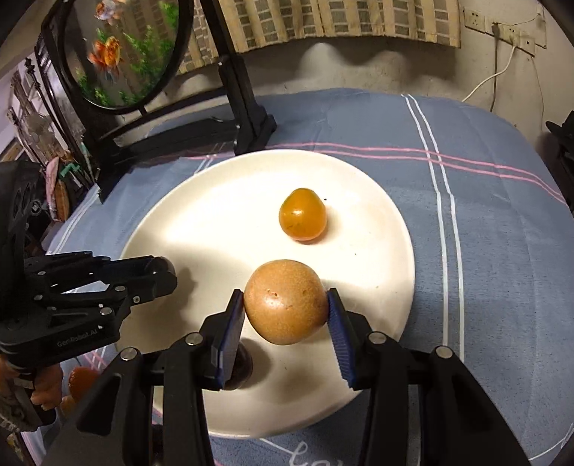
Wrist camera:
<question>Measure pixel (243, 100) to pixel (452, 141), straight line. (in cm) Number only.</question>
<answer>25.9</answer>
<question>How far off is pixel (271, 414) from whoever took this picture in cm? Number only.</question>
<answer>10.0</answer>
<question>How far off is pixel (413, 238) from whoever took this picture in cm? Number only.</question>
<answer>15.9</answer>
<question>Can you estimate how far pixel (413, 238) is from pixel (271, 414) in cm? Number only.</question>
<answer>15.7</answer>
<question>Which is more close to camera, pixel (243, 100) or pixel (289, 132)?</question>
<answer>pixel (243, 100)</answer>
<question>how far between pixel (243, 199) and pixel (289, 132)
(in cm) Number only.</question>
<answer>13.3</answer>
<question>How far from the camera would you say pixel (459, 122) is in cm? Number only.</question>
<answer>23.0</answer>
